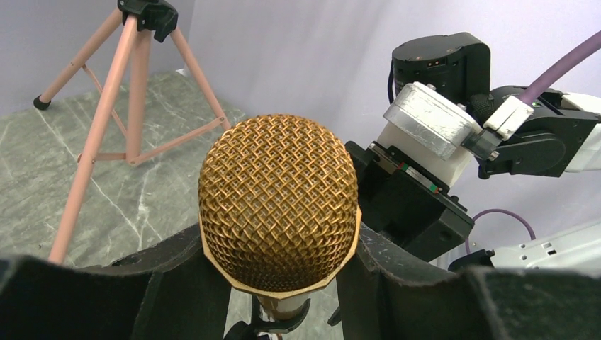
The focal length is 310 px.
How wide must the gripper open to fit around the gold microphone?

approximately 0.050 meters

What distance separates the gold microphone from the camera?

approximately 0.078 meters

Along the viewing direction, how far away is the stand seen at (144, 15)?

approximately 0.309 meters

